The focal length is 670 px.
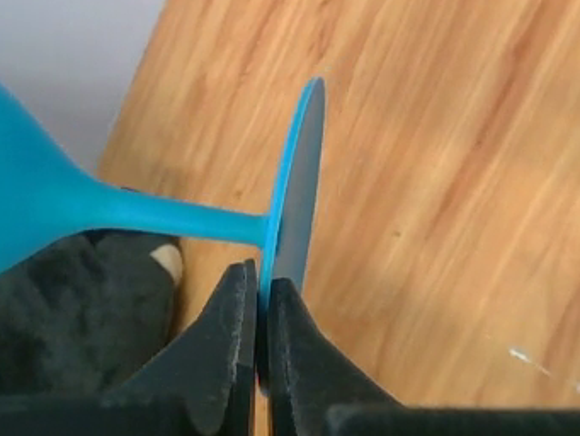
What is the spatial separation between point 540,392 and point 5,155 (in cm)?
26.3

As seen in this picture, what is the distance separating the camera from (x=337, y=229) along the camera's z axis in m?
0.437

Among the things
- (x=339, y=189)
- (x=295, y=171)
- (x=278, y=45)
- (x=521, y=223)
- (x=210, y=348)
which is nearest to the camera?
(x=210, y=348)

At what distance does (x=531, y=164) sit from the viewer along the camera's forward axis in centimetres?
34.6

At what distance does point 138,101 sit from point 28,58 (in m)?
0.116

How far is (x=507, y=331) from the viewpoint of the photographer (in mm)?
334

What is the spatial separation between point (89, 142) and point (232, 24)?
0.225m

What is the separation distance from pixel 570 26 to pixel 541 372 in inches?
6.98

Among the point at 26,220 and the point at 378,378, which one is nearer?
the point at 26,220

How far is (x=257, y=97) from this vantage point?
0.535 meters

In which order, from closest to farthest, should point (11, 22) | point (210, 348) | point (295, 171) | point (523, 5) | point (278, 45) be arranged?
point (210, 348) → point (295, 171) → point (523, 5) → point (278, 45) → point (11, 22)

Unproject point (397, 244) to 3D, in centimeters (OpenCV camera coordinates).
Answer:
(6.3, 1.5, 39.8)

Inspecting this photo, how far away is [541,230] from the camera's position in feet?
1.094

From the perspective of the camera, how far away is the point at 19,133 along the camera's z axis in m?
0.160

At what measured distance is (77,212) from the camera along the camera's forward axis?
0.529 feet

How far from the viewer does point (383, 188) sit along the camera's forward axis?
416 mm

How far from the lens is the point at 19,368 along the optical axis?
0.437 metres

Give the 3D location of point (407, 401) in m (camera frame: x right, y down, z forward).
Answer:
(0.064, 0.100, 0.367)

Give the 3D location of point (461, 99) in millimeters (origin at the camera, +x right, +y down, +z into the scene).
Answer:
(100, -69, 388)

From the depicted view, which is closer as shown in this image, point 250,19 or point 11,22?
point 250,19

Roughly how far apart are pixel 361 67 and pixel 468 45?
8.5 centimetres

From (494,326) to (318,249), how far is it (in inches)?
5.43

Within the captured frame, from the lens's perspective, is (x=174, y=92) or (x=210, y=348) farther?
(x=174, y=92)
